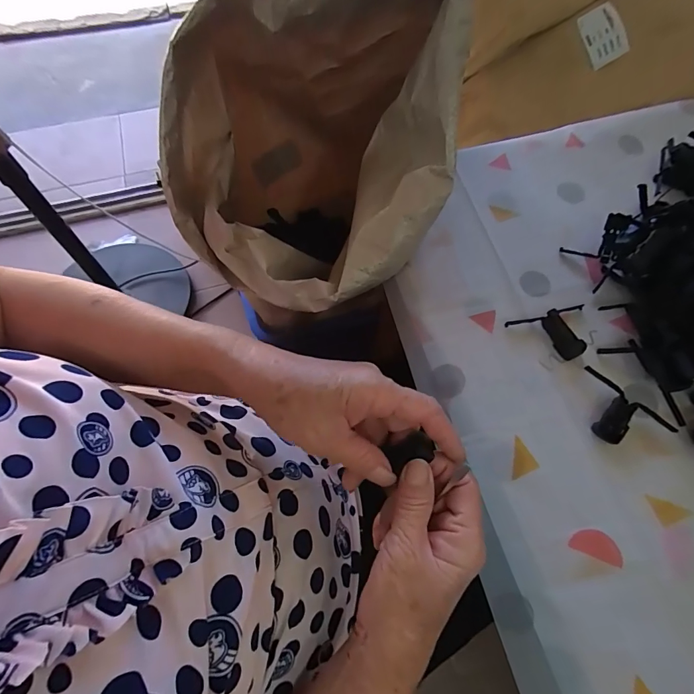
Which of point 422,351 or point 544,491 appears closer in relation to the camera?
point 544,491

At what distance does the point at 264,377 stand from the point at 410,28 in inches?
16.16

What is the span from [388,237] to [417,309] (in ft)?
0.250

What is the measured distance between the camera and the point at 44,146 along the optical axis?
1261 mm

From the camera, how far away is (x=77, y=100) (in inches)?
54.45

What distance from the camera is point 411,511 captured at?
0.783ft

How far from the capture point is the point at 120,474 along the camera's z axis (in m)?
0.220

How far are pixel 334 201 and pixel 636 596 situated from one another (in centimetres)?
73.5

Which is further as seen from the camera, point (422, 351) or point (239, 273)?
point (239, 273)

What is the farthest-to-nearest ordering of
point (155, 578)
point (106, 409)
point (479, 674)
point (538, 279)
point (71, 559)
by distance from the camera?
point (479, 674)
point (538, 279)
point (106, 409)
point (155, 578)
point (71, 559)

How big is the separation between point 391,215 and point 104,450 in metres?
0.297

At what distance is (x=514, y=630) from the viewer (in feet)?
0.958

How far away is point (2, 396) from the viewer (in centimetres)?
20.3

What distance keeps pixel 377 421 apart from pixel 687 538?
10.32 inches

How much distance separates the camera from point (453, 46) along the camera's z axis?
1.059 feet

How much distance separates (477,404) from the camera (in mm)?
351

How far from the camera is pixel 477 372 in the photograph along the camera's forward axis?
14.25 inches

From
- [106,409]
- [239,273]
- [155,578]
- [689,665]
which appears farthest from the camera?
[239,273]

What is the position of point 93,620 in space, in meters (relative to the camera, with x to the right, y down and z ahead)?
(-0.112, 0.120, 0.173)

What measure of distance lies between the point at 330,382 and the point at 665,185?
1.546 feet

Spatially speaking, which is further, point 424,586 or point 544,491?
point 544,491

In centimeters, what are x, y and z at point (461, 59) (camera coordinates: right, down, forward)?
(9.8, -24.6, 33.6)

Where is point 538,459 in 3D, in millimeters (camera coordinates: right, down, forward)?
(161, 95, 331)
